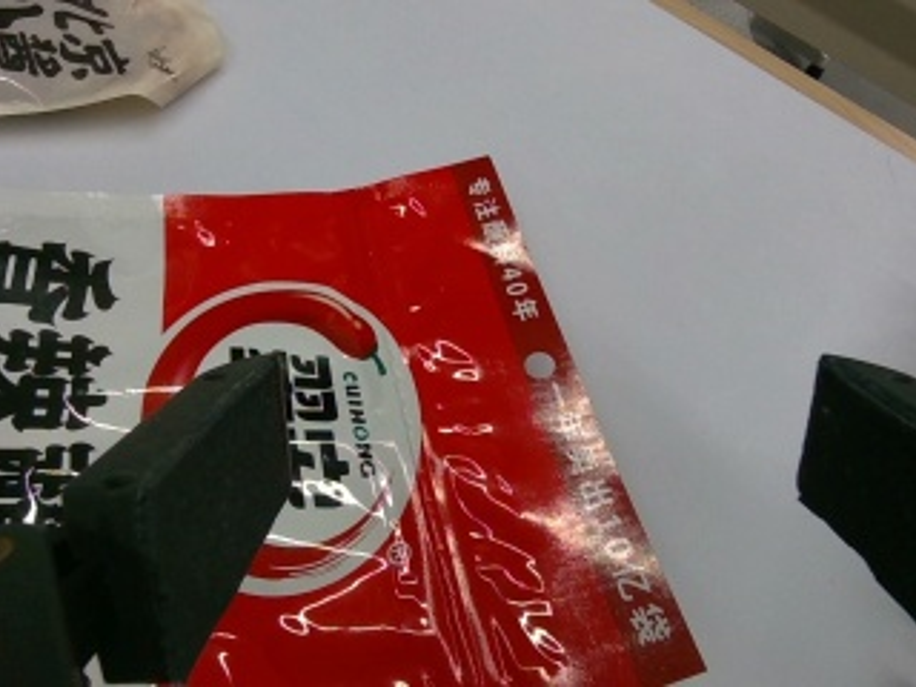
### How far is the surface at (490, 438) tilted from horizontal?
14 deg

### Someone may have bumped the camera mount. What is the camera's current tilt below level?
52 deg

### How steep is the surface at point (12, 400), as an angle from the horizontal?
12 deg

